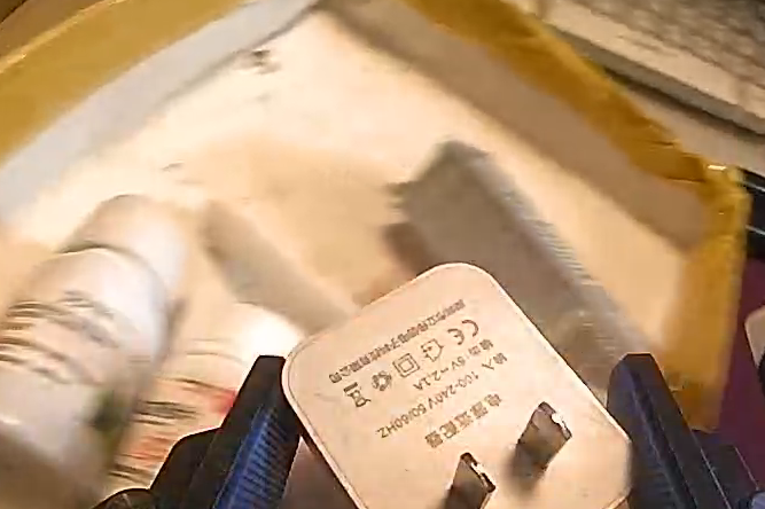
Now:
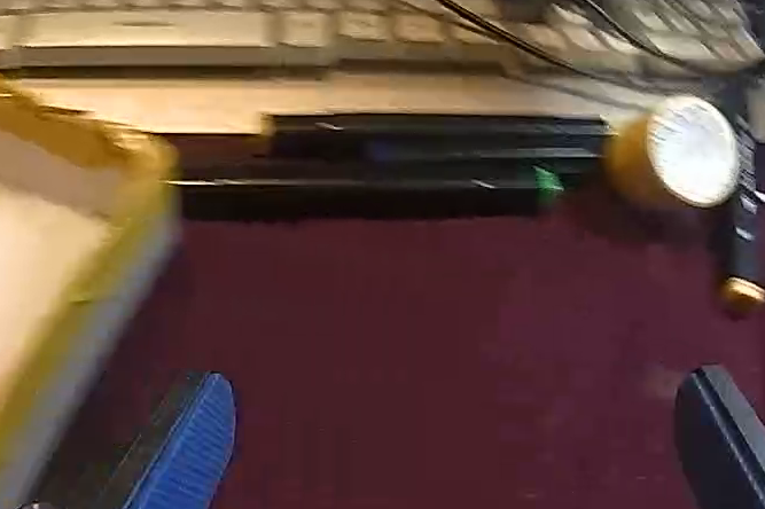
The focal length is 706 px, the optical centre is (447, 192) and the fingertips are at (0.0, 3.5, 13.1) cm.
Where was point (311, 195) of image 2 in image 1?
out of view
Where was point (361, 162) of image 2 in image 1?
out of view
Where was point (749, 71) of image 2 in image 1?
out of view
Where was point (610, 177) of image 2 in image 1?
out of view
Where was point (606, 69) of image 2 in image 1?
out of view
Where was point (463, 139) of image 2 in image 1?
out of view
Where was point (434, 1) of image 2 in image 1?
out of view
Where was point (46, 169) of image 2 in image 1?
[608, 163]
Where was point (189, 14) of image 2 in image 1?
[673, 50]
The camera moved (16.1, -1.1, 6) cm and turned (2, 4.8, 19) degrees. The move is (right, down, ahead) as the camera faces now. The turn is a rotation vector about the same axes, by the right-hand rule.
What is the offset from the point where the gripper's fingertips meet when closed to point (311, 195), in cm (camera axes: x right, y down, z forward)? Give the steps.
Same point in image 1: out of view, so can't triangulate
Depth ≈ 22.8 cm
Right of the camera = (x − centre x) × depth / focal length = (311 − 447) × 22.8 / 706 = -4.4 cm
Down from the camera = (y − centre y) × depth / focal length = (195 − 192) × 22.8 / 706 = 0.1 cm
Offset = (right, down, depth) − fingertips = (-4.4, 0.1, 22.8) − (0.0, 3.5, 13.1) = (-4.4, -3.4, 9.7) cm
Would closing now pinch that exact spot? no
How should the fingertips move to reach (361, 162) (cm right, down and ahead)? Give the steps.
Same point in image 1: out of view, so can't triangulate
Depth ≈ 24.3 cm
Right of the camera = (x − centre x) × depth / focal length = (361 − 447) × 24.3 / 706 = -3.0 cm
Down from the camera = (y − centre y) × depth / focal length = (162 − 192) × 24.3 / 706 = -1.0 cm
Offset = (right, down, depth) − fingertips = (-3.0, -1.0, 24.3) − (0.0, 3.5, 13.1) = (-3.0, -4.5, 11.2) cm
Would closing now pinch that exact spot? no
